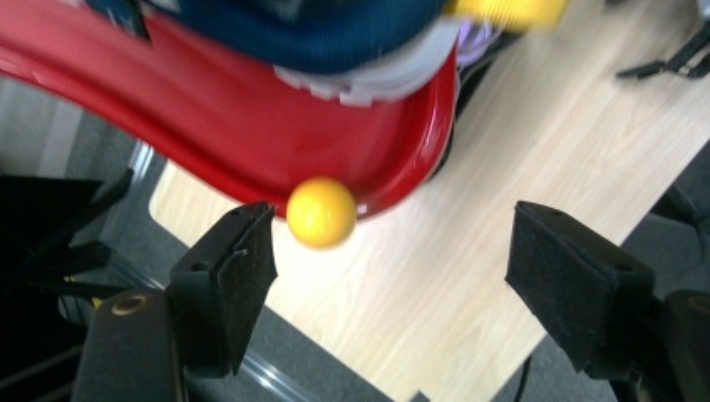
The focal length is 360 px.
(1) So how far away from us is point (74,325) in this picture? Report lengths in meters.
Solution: 1.27 meters.
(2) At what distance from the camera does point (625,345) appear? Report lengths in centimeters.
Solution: 7 centimeters.
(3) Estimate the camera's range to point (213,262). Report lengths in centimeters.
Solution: 7 centimeters.
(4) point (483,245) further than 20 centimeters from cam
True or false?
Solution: True.
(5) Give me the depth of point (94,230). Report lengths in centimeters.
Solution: 148 centimeters.
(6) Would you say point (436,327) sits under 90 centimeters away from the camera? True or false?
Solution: True.
